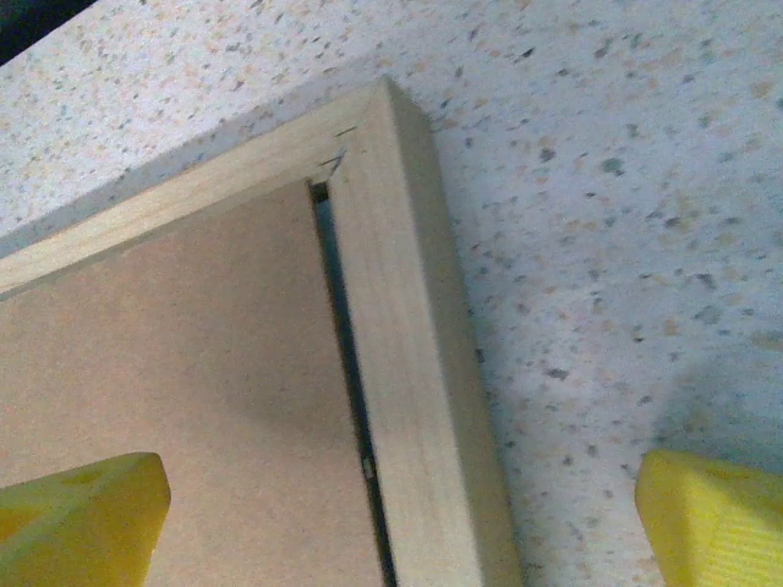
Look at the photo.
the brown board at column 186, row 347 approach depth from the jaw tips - 3.6 centimeters
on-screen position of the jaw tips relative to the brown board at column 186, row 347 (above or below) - below
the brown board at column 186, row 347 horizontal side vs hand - left
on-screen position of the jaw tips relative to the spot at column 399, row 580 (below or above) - above
